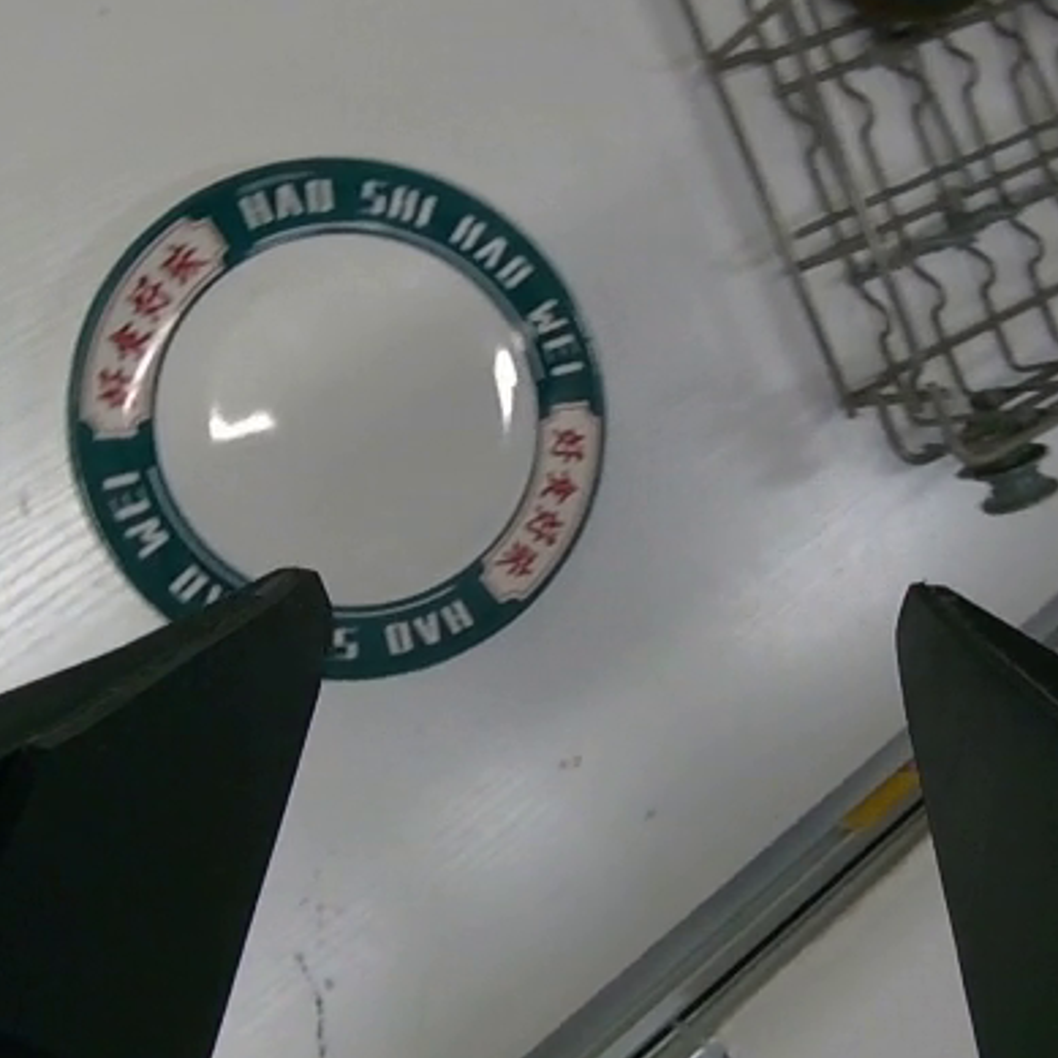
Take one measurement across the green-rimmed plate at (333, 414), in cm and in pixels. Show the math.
Actual size ≈ 17.8 cm
Edges: (86, 315), (590, 504)
Size in the image = √((590 − 86)² + (504 − 315)²) = 538 px
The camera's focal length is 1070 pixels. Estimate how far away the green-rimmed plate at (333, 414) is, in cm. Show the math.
Depth = focal length × actual size / size in the image = 1070 × 17.8 / 538 = 35.4 cm
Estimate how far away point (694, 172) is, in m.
0.426
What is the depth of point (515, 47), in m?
0.399
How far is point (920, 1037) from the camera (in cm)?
46.4
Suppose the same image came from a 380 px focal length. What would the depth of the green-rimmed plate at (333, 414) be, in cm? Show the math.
Depth = focal length × actual size / size in the image = 380 × 17.8 / 538 = 12.6 cm
